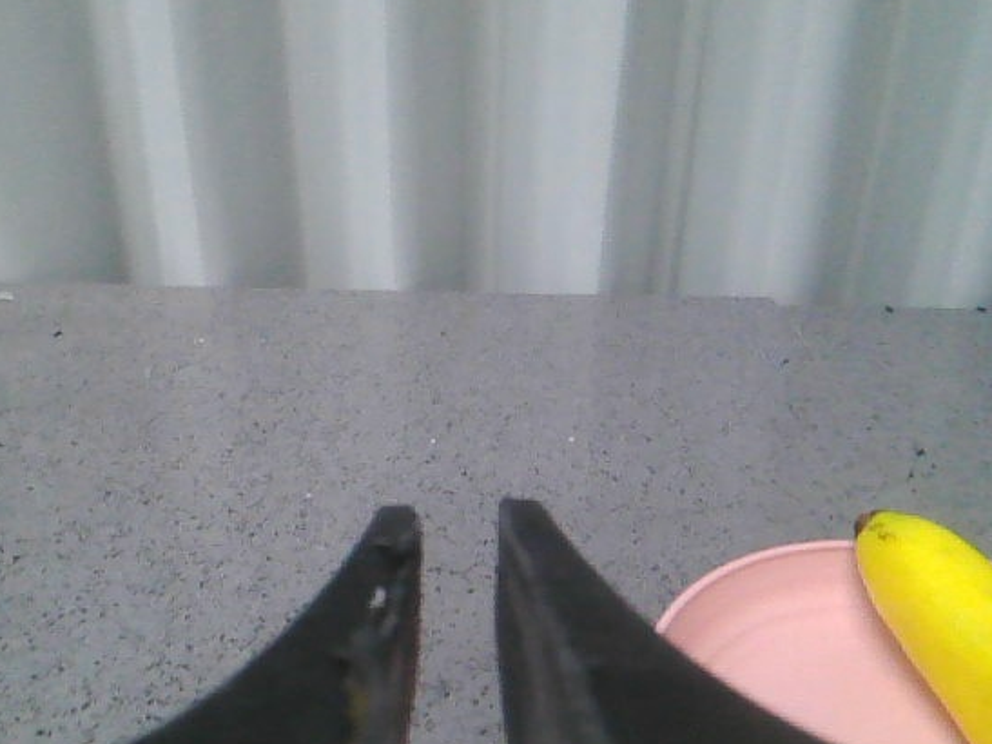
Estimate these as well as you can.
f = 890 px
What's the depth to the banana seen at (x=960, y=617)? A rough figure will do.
28 cm
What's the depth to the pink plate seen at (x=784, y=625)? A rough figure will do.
33 cm
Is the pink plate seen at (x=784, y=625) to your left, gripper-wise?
no
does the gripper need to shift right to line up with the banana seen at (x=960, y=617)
yes
